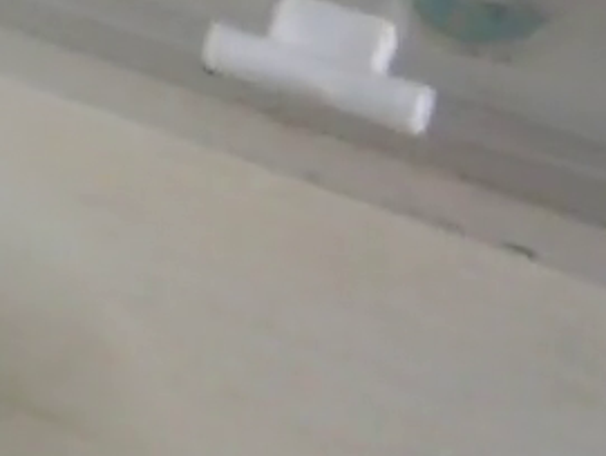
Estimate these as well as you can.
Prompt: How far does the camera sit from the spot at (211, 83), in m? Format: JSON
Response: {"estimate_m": 0.18}

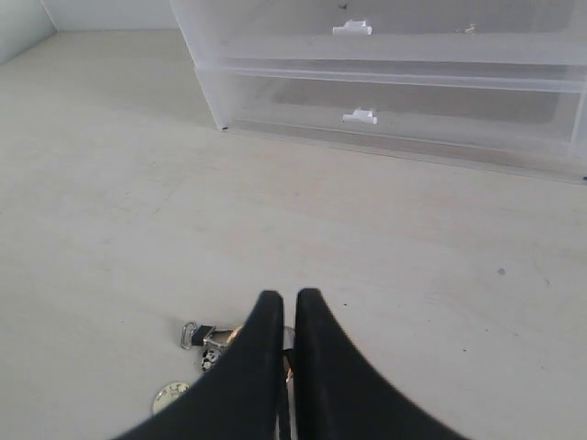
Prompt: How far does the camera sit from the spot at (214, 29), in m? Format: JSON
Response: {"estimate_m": 0.41}

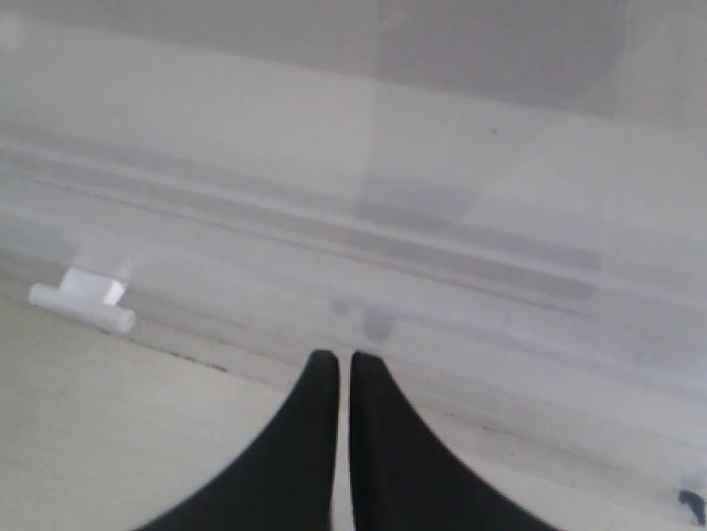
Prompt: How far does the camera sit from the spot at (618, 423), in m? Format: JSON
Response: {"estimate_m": 0.15}

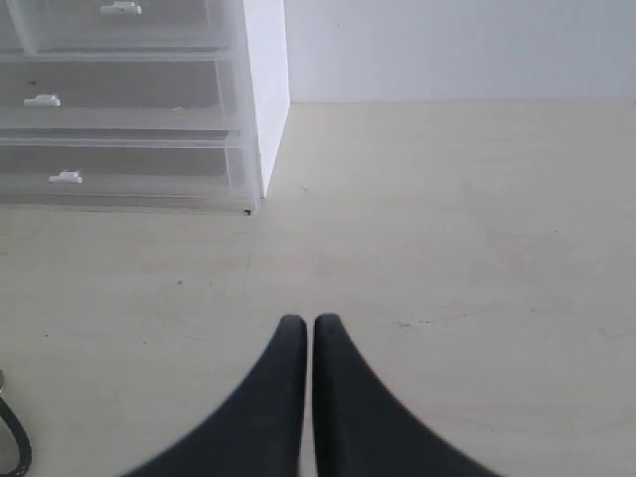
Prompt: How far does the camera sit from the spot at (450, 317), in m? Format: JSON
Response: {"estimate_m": 0.34}

